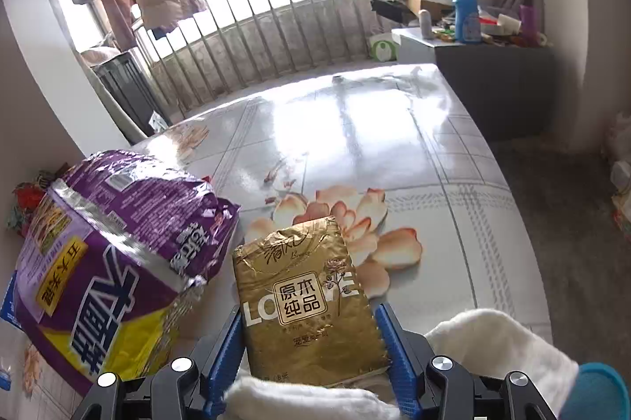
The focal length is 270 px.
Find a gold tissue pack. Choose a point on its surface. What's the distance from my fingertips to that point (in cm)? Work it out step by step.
Where the fingertips would meet: at (317, 320), depth ≈ 12.9 cm
Gold tissue pack: at (308, 318), depth ≈ 9.8 cm
Ahead = object depth − fingertip depth = 9.8 − 12.9 = -3.1 cm
Right of the fingertips ≈ -0.4 cm
Down from the fingertips ≈ -1.0 cm
Total distance = √(ahead² + right² + down²) = √((-3.1)² + (-0.4)² + (-1.0)²) = 3.3 cm
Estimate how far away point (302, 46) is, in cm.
162.6
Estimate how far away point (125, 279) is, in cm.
12.1
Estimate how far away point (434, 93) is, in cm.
23.6
